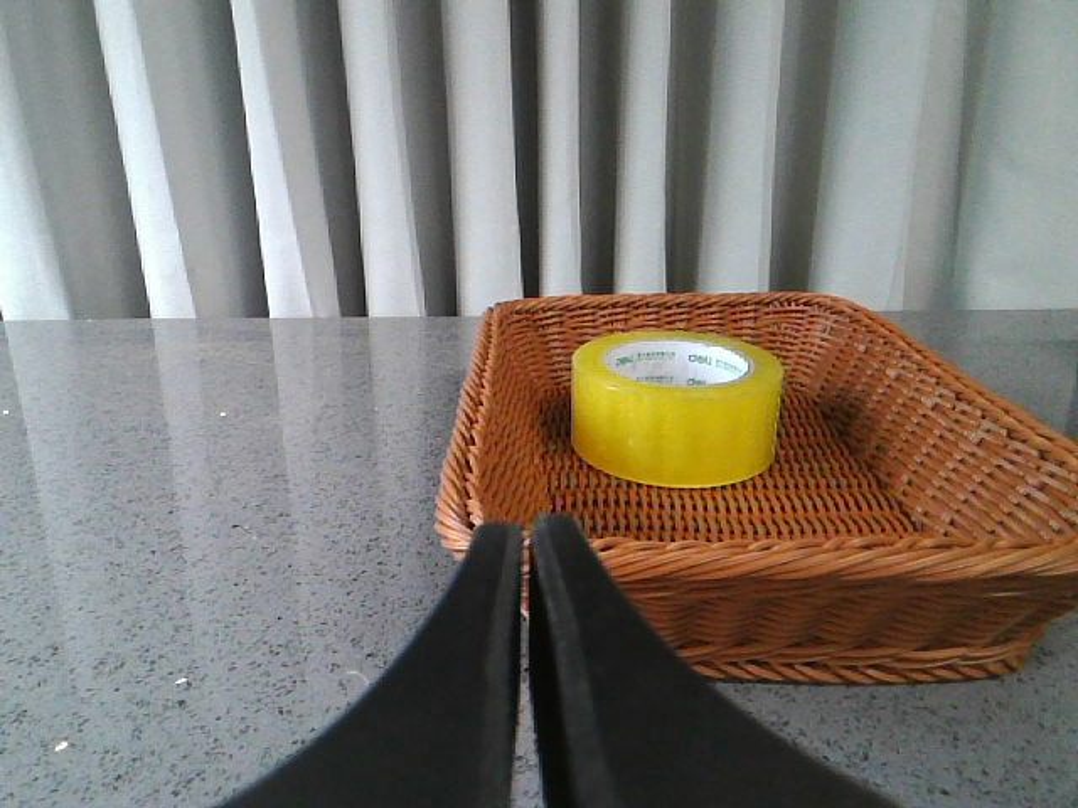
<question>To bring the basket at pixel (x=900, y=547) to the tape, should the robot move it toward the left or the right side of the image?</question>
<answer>left</answer>
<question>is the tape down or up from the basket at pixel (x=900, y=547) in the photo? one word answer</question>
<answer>up</answer>
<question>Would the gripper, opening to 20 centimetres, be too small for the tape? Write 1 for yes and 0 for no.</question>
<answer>0</answer>
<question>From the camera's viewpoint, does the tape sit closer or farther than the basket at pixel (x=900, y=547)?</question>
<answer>farther</answer>
